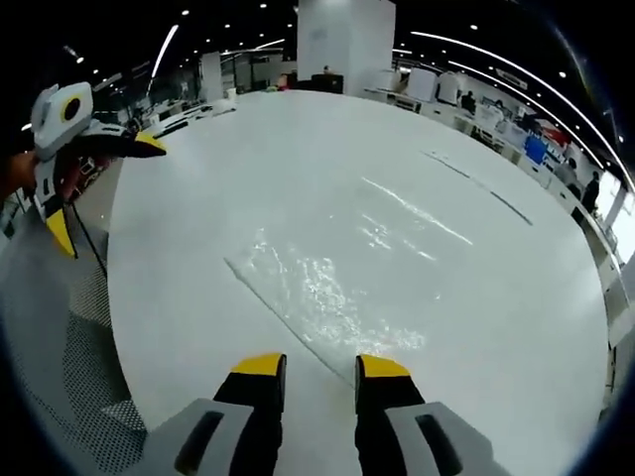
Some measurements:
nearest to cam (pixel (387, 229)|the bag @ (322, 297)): The bag @ (322, 297)
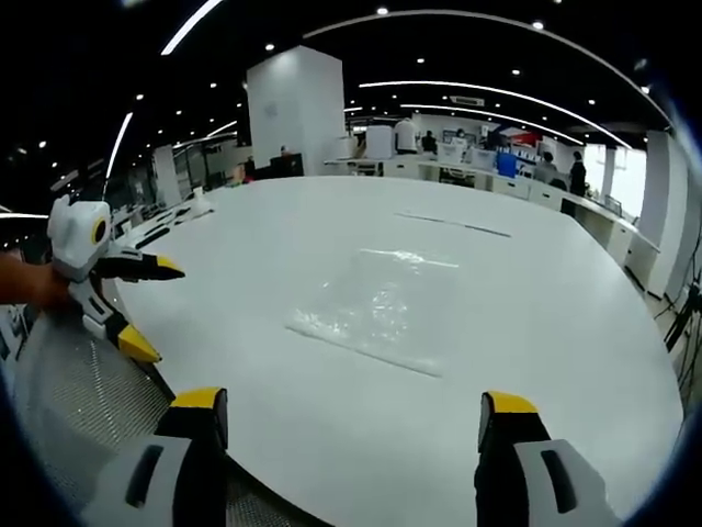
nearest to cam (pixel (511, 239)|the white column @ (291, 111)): Pixel (511, 239)
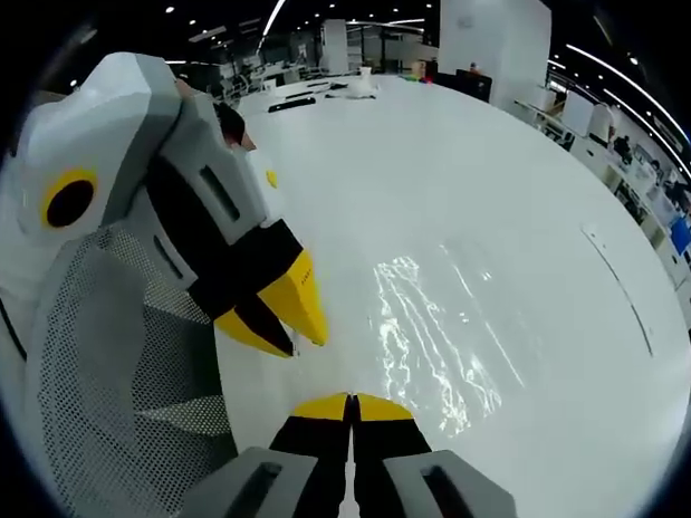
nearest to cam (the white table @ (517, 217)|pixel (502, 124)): The white table @ (517, 217)
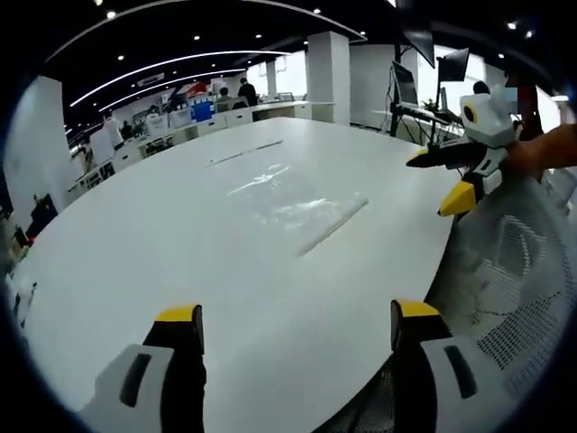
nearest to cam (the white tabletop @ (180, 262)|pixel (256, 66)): The white tabletop @ (180, 262)
